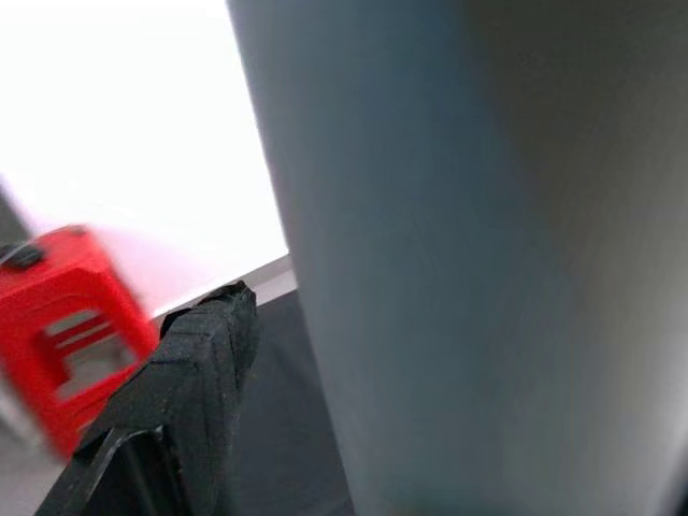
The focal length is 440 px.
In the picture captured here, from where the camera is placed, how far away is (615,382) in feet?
0.210

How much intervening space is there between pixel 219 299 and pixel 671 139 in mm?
117

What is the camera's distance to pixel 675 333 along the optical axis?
65 mm

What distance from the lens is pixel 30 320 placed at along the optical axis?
0.842m

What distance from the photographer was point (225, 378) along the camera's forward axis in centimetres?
7.7

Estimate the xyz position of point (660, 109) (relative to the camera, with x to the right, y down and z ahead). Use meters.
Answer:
(0.078, -0.037, 0.105)

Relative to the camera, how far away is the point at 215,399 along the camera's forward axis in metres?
0.073

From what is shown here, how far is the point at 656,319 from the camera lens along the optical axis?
0.207 feet

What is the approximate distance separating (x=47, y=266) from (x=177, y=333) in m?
0.974

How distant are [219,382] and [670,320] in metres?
0.072

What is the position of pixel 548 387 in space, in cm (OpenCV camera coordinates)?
(2.9, 1.8, 6.1)

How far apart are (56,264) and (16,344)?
169 millimetres

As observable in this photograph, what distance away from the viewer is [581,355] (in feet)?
0.200

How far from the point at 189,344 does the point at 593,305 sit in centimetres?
6.6

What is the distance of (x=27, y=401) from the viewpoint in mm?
887

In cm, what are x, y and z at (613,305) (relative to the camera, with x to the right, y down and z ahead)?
(3.8, 0.7, 6.1)

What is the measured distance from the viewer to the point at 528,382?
6.0cm
